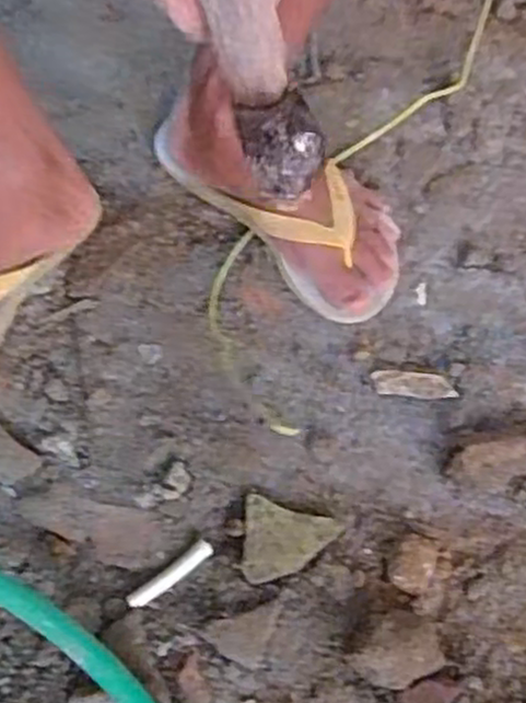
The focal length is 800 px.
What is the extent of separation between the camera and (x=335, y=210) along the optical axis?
627mm

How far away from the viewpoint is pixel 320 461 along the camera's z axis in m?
0.581

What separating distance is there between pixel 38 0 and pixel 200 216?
0.313 metres

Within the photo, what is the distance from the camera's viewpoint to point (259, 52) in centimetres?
29.2

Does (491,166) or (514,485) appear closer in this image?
(514,485)

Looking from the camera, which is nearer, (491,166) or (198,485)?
(198,485)

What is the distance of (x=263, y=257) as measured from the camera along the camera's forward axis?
0.656 metres

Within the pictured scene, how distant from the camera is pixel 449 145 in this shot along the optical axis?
720 millimetres

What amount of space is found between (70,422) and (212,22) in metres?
0.344

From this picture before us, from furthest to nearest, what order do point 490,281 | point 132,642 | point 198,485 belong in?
point 490,281
point 198,485
point 132,642

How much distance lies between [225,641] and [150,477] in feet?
0.411

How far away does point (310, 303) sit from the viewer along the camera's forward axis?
0.626 meters

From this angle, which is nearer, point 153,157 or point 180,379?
point 180,379

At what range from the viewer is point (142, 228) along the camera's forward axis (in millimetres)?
664

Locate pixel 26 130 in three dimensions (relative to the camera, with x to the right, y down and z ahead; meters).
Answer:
(-0.155, -0.142, 0.545)

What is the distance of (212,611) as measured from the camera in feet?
1.674

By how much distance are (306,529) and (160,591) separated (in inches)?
4.29

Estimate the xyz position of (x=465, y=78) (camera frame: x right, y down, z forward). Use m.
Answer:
(0.178, -0.237, 0.745)

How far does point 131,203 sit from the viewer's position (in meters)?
0.682

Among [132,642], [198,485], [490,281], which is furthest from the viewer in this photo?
[490,281]

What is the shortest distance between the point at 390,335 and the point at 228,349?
0.426 feet

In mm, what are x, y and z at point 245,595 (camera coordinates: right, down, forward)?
(-12, 162, 514)

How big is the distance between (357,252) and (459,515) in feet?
0.707
